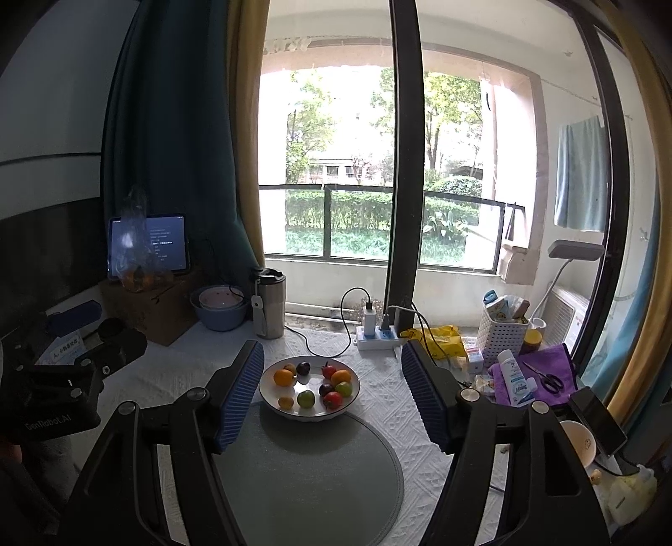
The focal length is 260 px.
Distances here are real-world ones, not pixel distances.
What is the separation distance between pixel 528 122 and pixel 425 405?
7.594ft

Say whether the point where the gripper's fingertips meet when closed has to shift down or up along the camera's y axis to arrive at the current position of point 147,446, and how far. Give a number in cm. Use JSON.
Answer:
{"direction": "down", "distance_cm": 2.2}

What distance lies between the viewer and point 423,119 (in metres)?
0.518

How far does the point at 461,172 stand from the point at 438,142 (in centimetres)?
30.5

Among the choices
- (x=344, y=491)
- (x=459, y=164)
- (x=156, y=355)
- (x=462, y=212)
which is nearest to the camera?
(x=344, y=491)

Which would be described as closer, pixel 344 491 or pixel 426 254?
pixel 344 491

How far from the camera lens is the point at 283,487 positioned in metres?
0.247

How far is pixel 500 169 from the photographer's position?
164.9cm

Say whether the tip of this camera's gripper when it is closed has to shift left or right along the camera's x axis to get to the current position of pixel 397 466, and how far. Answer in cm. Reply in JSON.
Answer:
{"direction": "right", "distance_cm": 8.9}

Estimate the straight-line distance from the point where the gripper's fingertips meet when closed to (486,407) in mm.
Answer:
80

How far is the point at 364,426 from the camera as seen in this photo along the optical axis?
36.2 cm

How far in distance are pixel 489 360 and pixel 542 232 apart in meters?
1.942

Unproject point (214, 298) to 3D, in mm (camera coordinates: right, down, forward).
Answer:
(-322, 67, 650)

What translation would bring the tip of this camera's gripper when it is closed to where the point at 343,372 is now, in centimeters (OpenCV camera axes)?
(1.9, 14.3, 31.9)

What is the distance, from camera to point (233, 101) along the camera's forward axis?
450mm

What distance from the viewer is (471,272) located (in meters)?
1.922

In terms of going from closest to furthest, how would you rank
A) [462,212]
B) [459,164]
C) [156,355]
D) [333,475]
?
[333,475]
[156,355]
[459,164]
[462,212]

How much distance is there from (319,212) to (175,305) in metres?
1.567

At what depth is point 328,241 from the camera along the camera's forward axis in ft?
6.832

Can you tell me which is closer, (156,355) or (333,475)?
(333,475)

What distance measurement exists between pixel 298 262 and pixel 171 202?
150.1 cm

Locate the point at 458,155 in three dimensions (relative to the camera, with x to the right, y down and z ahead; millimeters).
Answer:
(977, -929, 1693)

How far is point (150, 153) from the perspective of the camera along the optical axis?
1.751 feet

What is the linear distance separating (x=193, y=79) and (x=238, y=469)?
2.747ft

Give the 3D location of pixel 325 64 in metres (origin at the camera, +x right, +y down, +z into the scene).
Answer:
(-0.036, -1.075, 1.003)

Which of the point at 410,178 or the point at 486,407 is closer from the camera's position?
the point at 486,407

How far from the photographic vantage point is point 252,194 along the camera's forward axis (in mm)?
557
